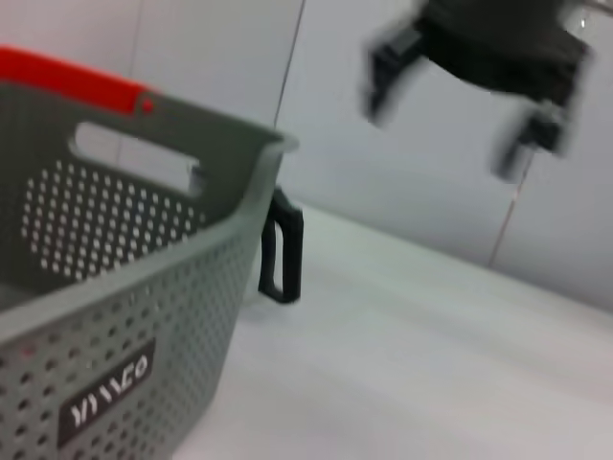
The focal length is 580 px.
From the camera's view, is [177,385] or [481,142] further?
[481,142]

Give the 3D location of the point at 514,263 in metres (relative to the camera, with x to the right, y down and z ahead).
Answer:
(0.331, 0.045, 0.907)

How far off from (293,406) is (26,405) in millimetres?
264

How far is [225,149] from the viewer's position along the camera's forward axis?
0.396 meters

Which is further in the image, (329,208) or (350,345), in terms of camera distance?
(329,208)

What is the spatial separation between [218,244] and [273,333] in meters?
0.275

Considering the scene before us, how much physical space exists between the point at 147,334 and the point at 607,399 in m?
0.504

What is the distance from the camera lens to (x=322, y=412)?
431 millimetres

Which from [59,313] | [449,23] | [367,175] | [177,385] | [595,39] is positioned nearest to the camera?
[59,313]

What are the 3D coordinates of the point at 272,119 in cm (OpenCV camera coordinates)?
(-4.6, -18.8, 95.4)

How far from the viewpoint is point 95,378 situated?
0.219m

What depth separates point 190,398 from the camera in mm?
329

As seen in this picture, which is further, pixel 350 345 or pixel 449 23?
pixel 350 345

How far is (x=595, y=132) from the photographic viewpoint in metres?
0.824

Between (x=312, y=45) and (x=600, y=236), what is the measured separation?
0.515 meters

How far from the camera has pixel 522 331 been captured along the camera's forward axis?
0.687 metres

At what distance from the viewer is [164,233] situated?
42.6 cm

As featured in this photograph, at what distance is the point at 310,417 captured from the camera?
1.386 ft

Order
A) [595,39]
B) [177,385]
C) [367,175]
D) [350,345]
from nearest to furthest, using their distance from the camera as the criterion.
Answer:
[177,385] → [350,345] → [595,39] → [367,175]

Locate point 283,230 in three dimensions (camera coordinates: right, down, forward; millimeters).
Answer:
(-16, -3, 525)

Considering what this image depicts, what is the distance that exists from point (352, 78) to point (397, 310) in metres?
0.415

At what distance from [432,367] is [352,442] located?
0.163 m

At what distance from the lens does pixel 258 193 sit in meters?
0.311
